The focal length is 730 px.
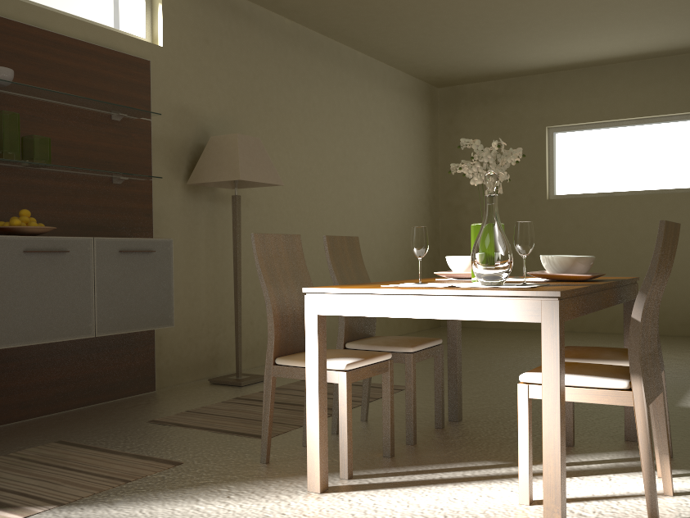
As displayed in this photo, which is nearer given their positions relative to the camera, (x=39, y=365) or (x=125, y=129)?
(x=39, y=365)

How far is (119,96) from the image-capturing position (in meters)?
4.78

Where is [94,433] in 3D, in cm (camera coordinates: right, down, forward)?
(-131, 91, 384)

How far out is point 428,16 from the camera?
636 cm

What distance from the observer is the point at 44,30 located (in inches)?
170

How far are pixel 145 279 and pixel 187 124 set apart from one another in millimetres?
1394

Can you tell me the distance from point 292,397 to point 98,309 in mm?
1318

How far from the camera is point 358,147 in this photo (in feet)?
24.3

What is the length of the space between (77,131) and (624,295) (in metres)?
3.30

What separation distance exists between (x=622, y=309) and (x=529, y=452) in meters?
5.84

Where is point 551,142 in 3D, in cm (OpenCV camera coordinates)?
(242, -137, 842)

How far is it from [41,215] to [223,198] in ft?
5.32

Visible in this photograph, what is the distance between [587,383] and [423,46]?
5.41 meters

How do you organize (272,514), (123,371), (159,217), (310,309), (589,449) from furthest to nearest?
(159,217), (123,371), (589,449), (310,309), (272,514)

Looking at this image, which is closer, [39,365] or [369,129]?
[39,365]

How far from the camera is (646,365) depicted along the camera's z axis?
2.48m

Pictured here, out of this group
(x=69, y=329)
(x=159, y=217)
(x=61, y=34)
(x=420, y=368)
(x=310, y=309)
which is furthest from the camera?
(x=420, y=368)

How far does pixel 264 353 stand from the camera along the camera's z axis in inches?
240

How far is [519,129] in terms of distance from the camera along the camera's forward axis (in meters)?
8.53

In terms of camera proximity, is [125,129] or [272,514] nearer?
[272,514]

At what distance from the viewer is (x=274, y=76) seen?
6.25 m

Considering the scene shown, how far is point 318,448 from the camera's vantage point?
2.79m

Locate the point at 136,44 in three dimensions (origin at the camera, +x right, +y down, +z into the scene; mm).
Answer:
(-1404, -1442, 4959)
